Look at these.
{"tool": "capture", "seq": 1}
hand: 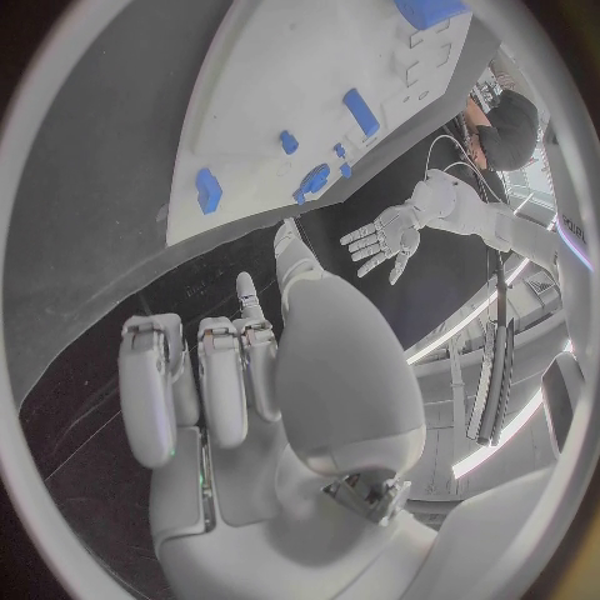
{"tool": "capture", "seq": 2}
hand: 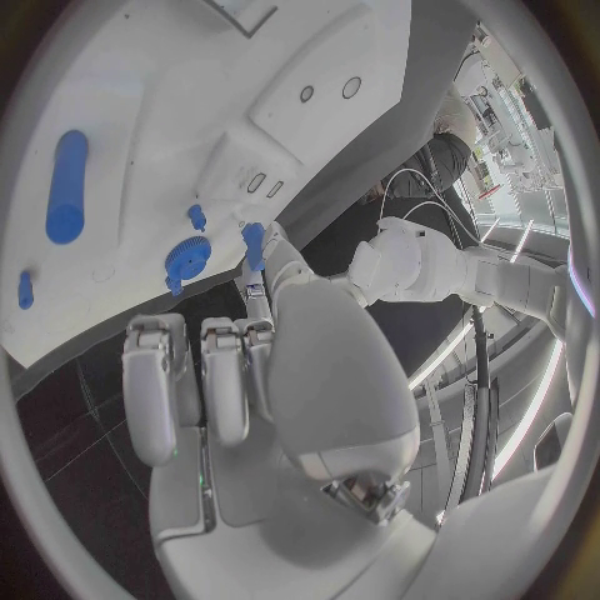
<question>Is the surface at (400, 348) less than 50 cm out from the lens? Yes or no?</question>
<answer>No.</answer>
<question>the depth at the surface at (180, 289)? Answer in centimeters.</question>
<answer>About 20.2 cm.</answer>
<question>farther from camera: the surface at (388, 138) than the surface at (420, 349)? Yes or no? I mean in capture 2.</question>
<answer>No.</answer>
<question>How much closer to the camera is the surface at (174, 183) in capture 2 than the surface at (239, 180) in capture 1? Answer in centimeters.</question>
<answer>6.6 cm.</answer>
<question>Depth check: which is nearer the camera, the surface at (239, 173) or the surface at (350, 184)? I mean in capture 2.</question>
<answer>The surface at (239, 173).</answer>
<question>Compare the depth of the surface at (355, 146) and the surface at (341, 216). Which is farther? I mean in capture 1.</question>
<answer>The surface at (341, 216).</answer>
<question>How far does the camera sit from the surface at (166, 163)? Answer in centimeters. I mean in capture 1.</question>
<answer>About 8.8 cm.</answer>
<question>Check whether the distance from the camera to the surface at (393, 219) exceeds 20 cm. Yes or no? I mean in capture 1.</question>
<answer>Yes.</answer>
